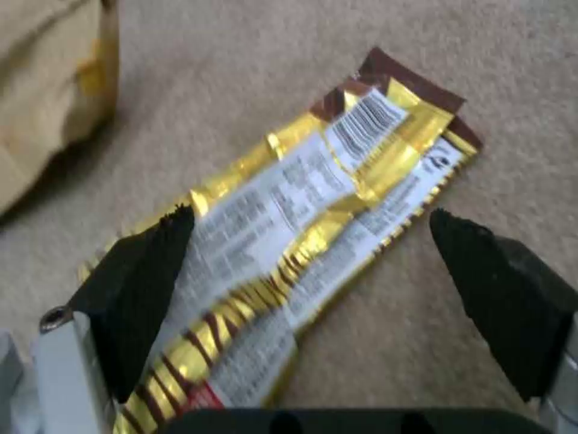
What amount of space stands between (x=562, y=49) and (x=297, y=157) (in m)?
0.15

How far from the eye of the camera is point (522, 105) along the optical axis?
0.15m

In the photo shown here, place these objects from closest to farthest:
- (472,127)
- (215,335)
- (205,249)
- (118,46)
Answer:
1. (215,335)
2. (205,249)
3. (472,127)
4. (118,46)

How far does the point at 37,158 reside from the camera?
0.595ft

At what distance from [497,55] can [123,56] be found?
30.8cm

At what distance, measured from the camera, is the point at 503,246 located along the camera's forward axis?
89mm

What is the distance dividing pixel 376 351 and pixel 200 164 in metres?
0.13

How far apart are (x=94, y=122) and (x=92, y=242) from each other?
6.8 cm

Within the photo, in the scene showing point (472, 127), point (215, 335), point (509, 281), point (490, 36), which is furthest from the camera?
point (490, 36)

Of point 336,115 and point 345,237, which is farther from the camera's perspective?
point 336,115

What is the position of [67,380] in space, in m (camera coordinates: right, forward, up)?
(-0.043, 0.056, -0.024)

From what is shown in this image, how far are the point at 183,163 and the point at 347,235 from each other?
0.12 metres

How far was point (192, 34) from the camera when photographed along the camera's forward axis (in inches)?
10.72

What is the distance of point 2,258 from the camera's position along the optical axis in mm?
183

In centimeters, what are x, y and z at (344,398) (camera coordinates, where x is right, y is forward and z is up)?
(2.0, 10.6, -4.9)

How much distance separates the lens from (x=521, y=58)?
0.540 ft

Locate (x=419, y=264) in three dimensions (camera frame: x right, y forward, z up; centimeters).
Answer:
(5.5, 12.3, -1.5)

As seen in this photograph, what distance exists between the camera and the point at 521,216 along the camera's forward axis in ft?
0.41

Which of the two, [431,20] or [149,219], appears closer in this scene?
[149,219]

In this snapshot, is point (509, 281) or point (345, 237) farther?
point (345, 237)

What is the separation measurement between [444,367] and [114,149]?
0.748 feet

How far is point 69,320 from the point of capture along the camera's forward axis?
0.213ft

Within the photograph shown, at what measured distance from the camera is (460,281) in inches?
4.08
